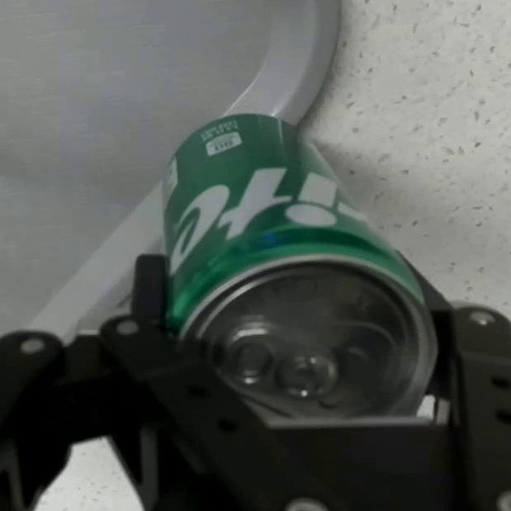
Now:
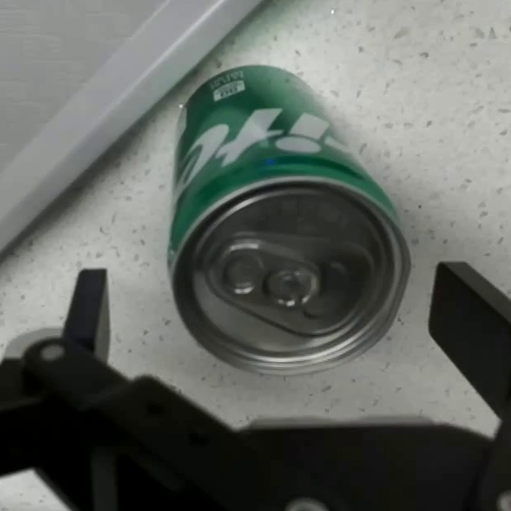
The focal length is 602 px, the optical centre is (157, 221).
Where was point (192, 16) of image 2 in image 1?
hidden
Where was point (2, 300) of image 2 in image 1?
hidden
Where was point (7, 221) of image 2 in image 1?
[66, 335]
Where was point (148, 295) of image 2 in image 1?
hidden
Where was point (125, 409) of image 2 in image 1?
on the gripper
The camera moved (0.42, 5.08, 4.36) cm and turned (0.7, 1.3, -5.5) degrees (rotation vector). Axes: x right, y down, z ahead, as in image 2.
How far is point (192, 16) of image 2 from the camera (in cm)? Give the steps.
Same point in image 1: hidden, so can't triangulate
Depth by eye ≈ 20.0 cm
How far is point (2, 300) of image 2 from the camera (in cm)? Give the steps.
Same point in image 1: hidden, so can't triangulate
Depth by eye ≈ 26.8 cm
